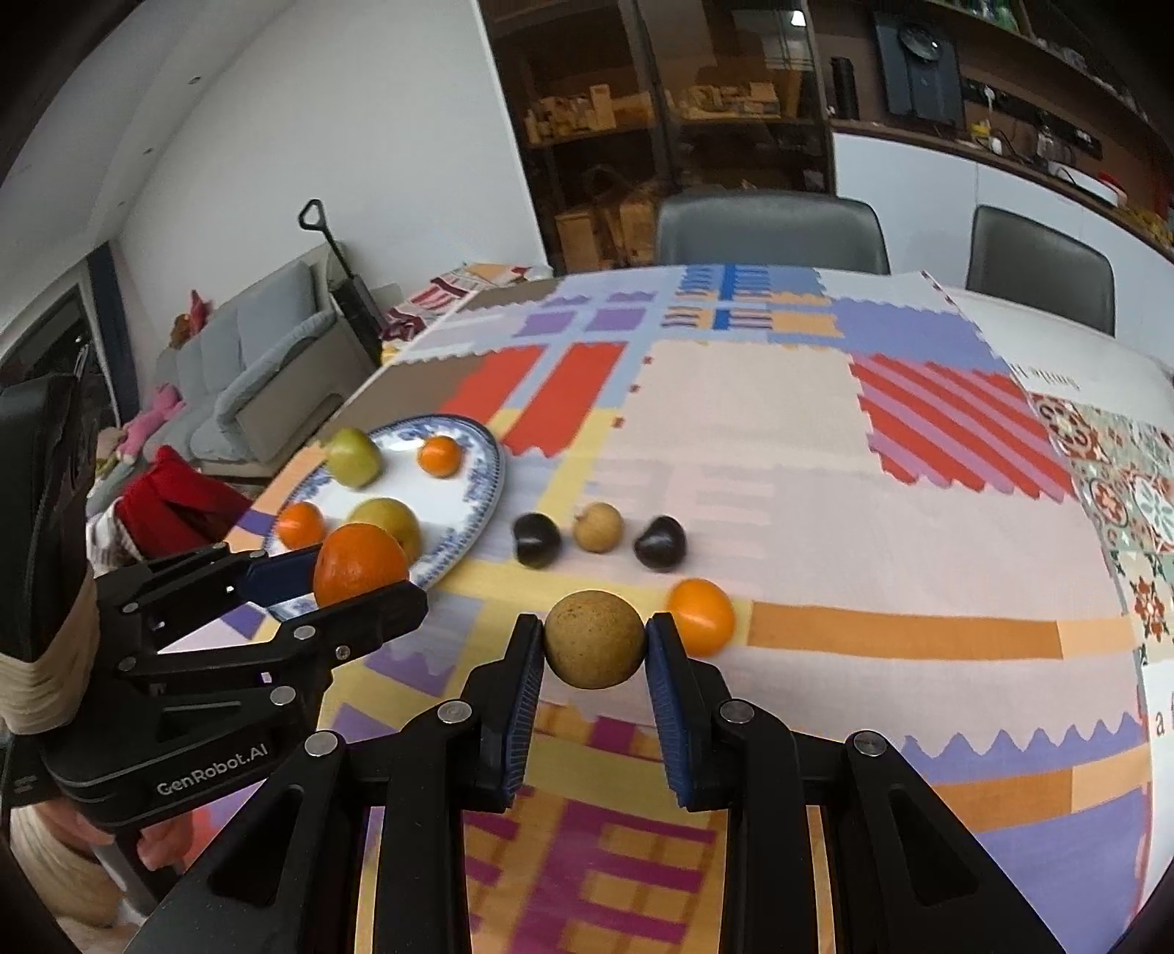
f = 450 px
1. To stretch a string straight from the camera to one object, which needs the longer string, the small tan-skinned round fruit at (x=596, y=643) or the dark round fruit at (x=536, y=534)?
The dark round fruit
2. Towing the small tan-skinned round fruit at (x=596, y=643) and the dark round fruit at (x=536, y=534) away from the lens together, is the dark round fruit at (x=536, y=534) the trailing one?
No
